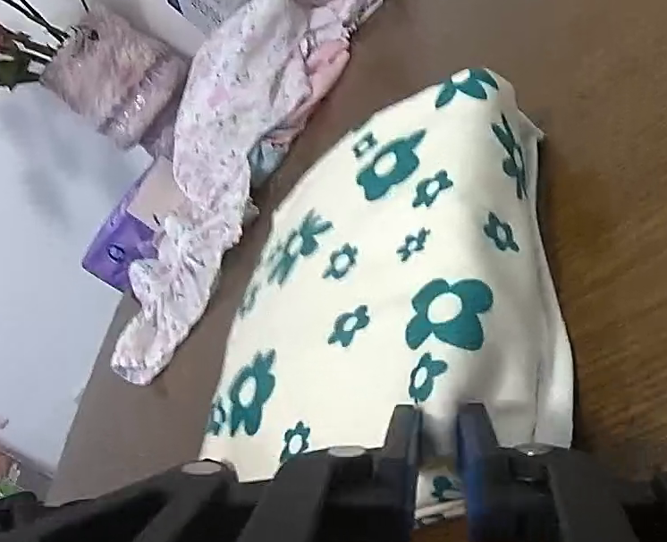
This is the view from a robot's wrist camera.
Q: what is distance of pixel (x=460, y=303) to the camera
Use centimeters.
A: 16.3
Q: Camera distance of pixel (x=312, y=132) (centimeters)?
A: 55.6
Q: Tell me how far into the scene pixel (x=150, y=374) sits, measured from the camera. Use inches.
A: 20.6
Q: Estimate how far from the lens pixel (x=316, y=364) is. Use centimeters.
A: 18.7
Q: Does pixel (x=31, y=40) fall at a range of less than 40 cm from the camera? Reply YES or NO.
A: NO
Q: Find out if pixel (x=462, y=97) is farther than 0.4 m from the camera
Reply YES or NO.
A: NO
